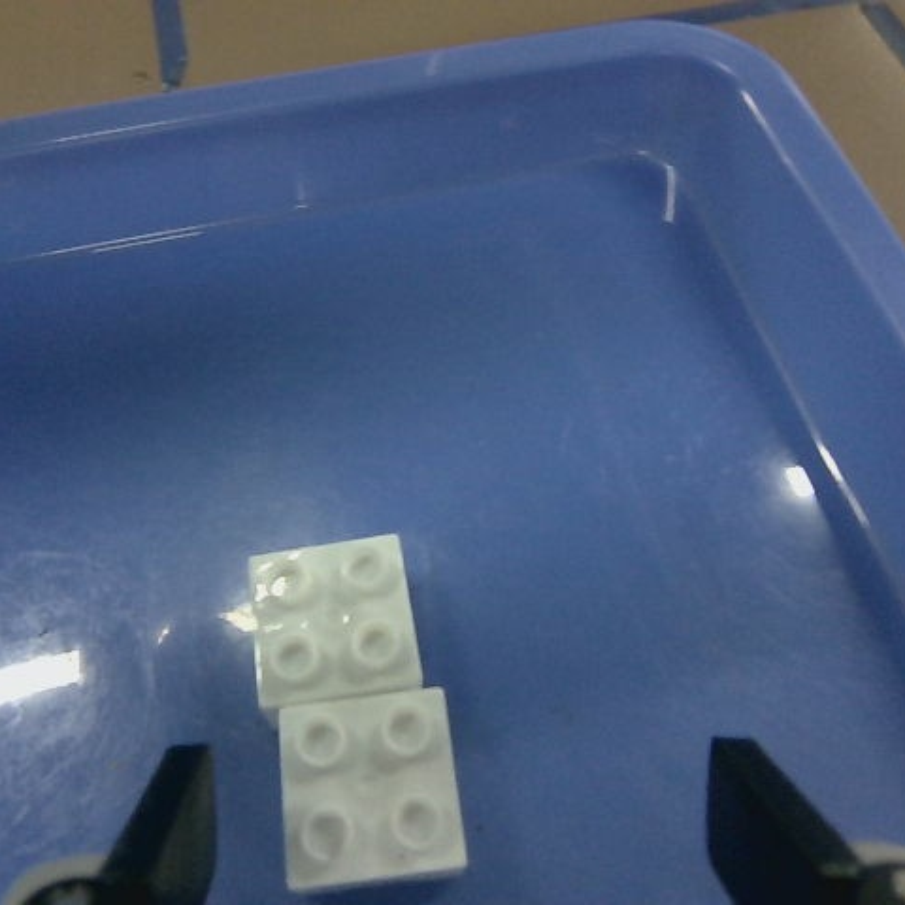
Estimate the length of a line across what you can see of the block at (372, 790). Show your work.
Real size ≈ 3.2 cm
Opposite edges: (283, 801), (455, 780)
Apparent size = √((455 - 283)² + (801 - 780)²) = 173 px
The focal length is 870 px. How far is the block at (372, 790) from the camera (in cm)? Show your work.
Depth = focal length · real size / apparent size = 870 · 3.2 / 173 = 16.1 cm
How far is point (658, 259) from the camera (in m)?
0.246
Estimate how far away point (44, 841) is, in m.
0.174
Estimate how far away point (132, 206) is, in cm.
24.8
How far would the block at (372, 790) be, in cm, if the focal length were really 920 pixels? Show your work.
Depth = focal length · real size / apparent size = 920 · 3.2 / 173 = 17.0 cm
